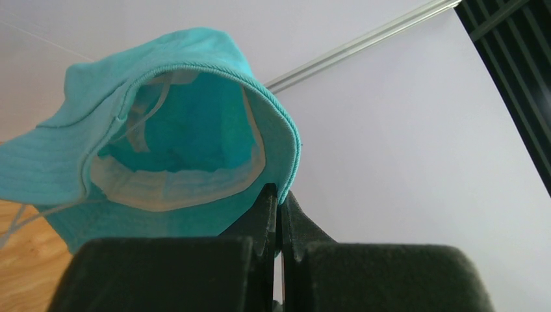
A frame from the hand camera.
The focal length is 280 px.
Prompt: The spot at <25, 190> and the spot at <294, 229>: which is further from the camera?
Response: the spot at <25, 190>

Prompt: The spot at <433, 102> and the spot at <481, 46>: which is further from the camera?
Response: the spot at <481, 46>

Prompt: The spot at <522, 127> and the spot at <438, 107>: which is further from the camera?
Response: the spot at <522, 127>

Prompt: depth from camera for the spot at <351, 219>
Say it as you would aloud.
Response: thirty inches

Prompt: What's the distance between the spot at <294, 229> and the spot at <438, 107>? Say it as you would aloud.
Response: thirty inches

